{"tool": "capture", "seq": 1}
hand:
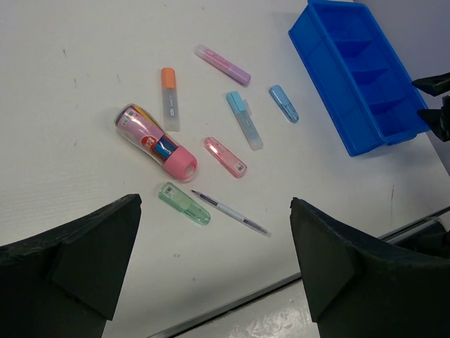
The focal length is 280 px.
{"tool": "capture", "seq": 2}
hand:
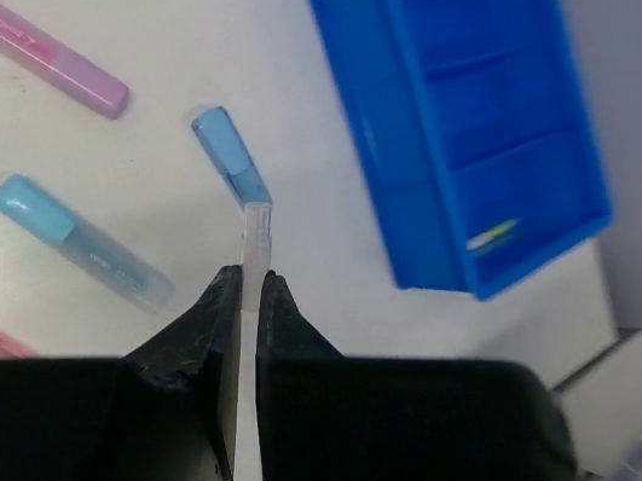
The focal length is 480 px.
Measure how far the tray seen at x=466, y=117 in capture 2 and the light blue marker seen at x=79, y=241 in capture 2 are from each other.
About 365 mm

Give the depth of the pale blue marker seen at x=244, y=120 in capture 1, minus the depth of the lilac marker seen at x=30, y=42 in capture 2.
219 mm

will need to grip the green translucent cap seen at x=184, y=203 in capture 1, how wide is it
About 25 mm

